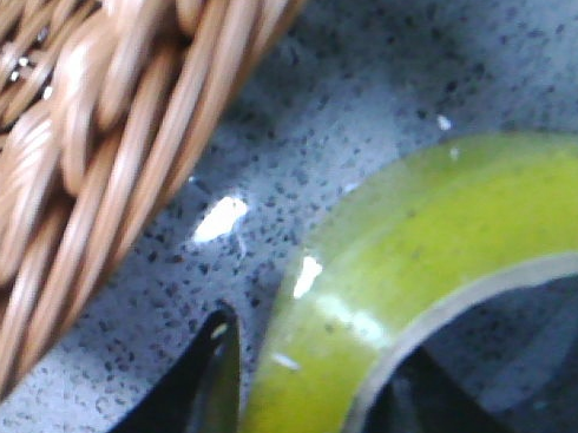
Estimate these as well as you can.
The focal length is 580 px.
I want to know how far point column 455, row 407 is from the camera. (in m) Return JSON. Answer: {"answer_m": 0.079}
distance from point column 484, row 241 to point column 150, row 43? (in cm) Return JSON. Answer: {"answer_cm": 5.1}
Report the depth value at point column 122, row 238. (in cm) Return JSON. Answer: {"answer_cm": 7.0}
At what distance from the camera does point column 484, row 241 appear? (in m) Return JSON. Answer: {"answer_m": 0.081}
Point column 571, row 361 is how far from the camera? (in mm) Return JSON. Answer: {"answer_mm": 134}
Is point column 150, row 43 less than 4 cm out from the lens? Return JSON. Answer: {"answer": false}
